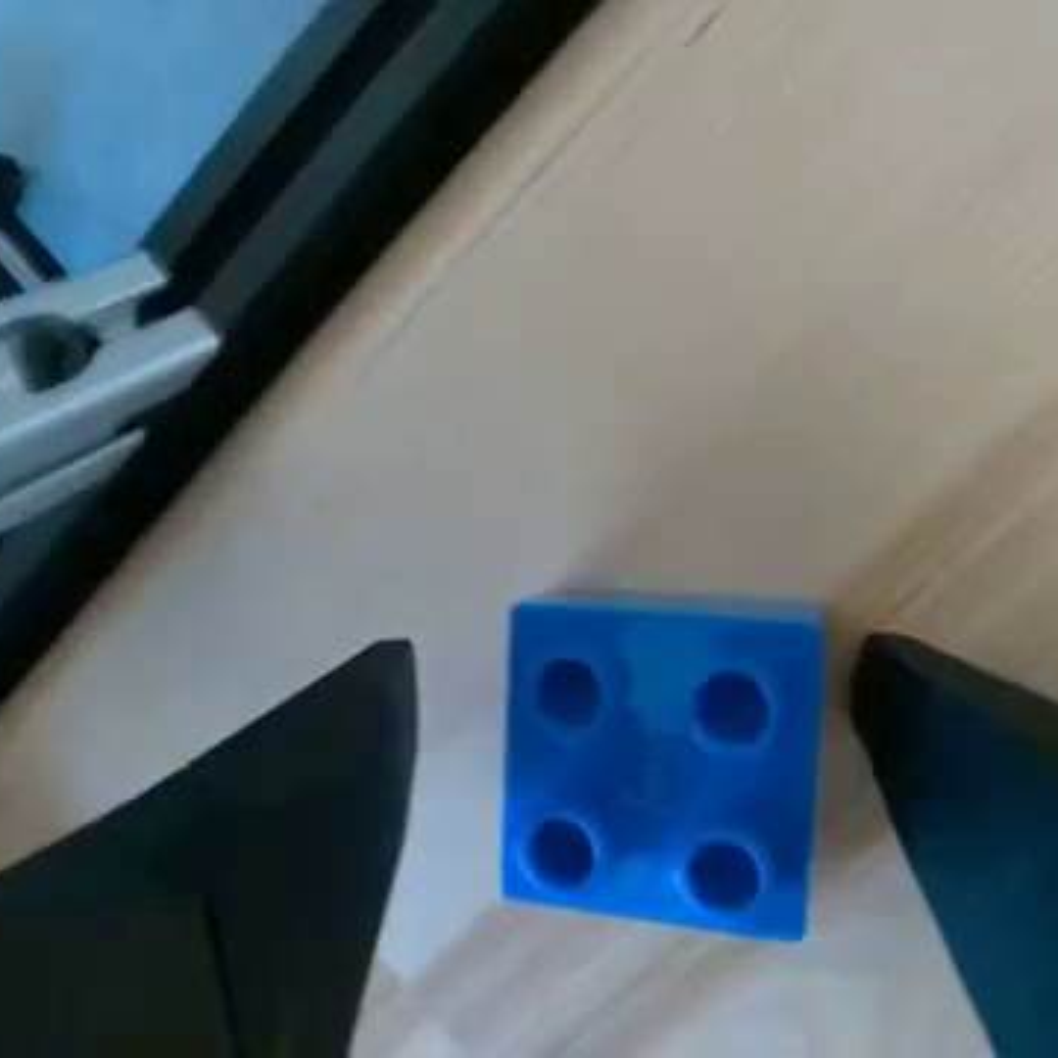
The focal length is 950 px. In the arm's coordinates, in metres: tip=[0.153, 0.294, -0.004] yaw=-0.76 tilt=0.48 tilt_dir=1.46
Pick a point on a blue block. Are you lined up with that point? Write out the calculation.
Blue block: pixel (662, 686)
Where the gripper would land: (652, 686)
Gap right in the image ≈ 0.004 m
Gap up in the image ≈ 0.003 m
Image right, in the arm's axes = (cos(yaw), sin(yaw)) = (cos(-0.76), sin(-0.76)) = (0.725, -0.689)
Image up, in the arm's axes = (-sin(yaw), cos(yaw)) = (0.689, 0.725)
Move = gap right × image right + gap up × image up = 0.004 × (0.725, -0.689) + 0.003 × (0.689, 0.725) = (0.005, -0.001) m
Goal = tip + move = (0.153, 0.294) + (0.005, -0.001) = (0.158, 0.293) m
Distance to move = √(0.005² + (-0.001)²) = 0.005 m
Lined up (within 0.02 m)? 0.005 < 0.02, so yes
